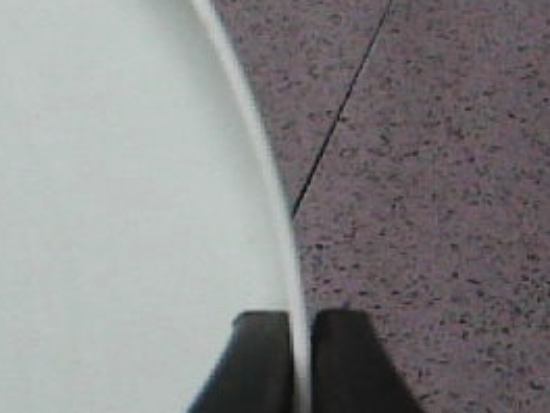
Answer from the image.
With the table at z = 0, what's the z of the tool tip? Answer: 0.142m
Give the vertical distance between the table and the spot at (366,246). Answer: 0.000m
